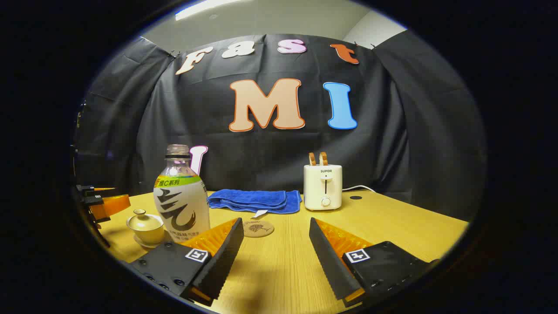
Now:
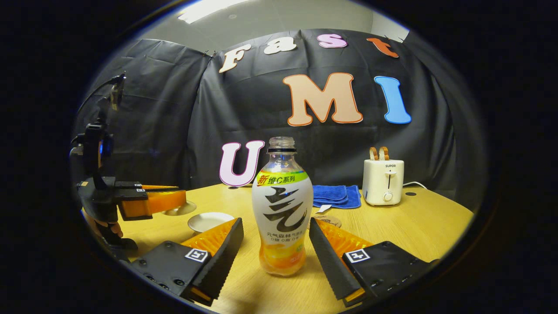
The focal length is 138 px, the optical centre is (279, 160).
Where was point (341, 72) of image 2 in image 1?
[290, 78]
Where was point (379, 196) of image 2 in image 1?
[316, 201]
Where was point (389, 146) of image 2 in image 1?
[329, 151]
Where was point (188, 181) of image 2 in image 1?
[137, 186]
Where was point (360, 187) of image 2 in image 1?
[301, 192]
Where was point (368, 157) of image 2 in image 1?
[308, 162]
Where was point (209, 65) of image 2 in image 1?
[169, 66]
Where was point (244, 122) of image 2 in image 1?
[190, 126]
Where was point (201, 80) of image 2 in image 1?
[157, 82]
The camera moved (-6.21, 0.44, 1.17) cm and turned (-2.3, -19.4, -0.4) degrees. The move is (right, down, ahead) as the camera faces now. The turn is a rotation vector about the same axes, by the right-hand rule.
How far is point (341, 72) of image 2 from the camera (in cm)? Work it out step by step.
In image 1: (290, 78)
Lens distortion: too large to triangulate
Depth ≈ 52.7 cm
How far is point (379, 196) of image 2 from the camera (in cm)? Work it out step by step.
In image 1: (316, 201)
Lens distortion: too large to triangulate
Depth ≈ 33.1 cm
